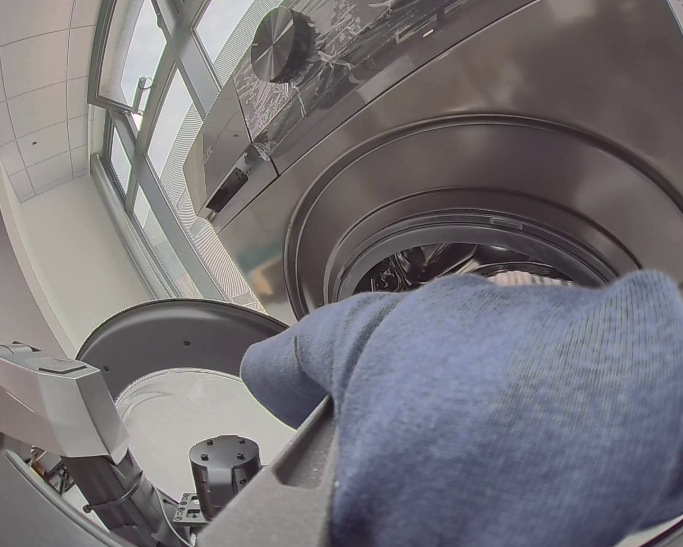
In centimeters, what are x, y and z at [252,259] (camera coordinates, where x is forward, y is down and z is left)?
(37.6, -1.8, 12.4)

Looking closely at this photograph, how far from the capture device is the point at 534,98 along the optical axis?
0.107 m

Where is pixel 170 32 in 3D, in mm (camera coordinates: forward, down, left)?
(1088, -1325, 1045)

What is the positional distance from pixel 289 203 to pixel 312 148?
0.070 metres

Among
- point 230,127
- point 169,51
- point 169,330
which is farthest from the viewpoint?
point 169,51

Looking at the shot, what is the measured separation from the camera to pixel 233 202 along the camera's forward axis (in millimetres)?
328

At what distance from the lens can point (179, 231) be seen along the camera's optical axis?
2457mm

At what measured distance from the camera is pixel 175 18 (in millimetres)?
1085

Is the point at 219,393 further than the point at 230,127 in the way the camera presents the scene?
Yes

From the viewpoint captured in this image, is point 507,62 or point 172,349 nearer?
point 507,62

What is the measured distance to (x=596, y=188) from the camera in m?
0.115

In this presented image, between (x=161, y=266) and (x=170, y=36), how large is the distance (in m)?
3.002

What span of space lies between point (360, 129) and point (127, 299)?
13.802 feet

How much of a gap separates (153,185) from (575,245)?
10.185 ft

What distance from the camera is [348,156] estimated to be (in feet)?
0.656

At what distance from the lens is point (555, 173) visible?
126 mm

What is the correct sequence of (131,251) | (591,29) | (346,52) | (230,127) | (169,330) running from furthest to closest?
(131,251)
(169,330)
(230,127)
(346,52)
(591,29)

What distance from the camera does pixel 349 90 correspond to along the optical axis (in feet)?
0.537

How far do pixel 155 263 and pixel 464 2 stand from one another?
165.88 inches

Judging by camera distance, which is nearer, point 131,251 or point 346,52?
point 346,52

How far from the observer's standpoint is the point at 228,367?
338 millimetres

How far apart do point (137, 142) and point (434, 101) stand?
3138 mm

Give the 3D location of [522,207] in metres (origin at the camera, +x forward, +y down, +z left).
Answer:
(0.152, -0.041, -0.118)
